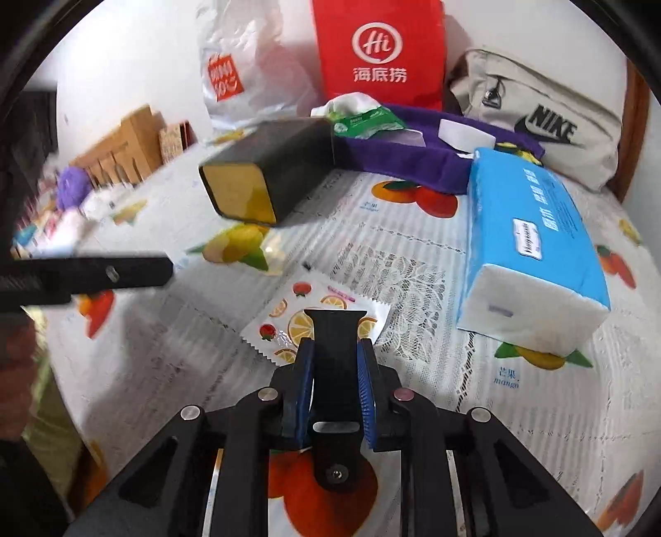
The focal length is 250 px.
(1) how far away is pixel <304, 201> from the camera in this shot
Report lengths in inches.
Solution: About 9.1 in.
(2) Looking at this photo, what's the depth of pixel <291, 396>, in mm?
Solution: About 78 mm.
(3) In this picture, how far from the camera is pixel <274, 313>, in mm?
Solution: About 153 mm.
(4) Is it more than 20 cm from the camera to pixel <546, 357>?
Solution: No.
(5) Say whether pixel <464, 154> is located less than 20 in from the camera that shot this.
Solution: Yes.
